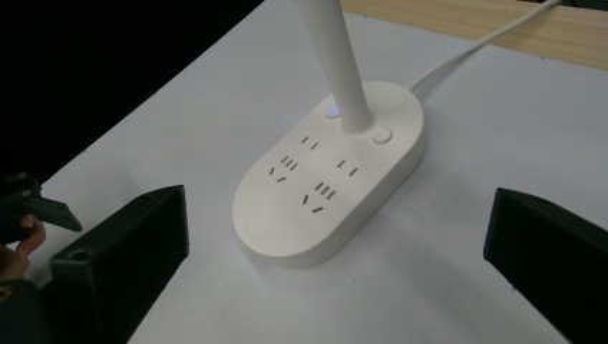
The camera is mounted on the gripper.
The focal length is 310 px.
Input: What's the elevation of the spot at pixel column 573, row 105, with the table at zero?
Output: 0.0 cm
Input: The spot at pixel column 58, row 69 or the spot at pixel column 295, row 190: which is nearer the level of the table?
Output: the spot at pixel column 295, row 190
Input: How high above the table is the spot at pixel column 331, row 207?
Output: 3.1 cm
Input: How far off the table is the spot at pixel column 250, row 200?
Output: 3.1 cm
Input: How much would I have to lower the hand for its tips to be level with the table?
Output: 12.7 cm
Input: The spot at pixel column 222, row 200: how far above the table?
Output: 0.0 cm
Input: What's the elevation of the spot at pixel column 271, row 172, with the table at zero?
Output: 3.1 cm
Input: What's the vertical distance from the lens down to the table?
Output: 22.0 cm
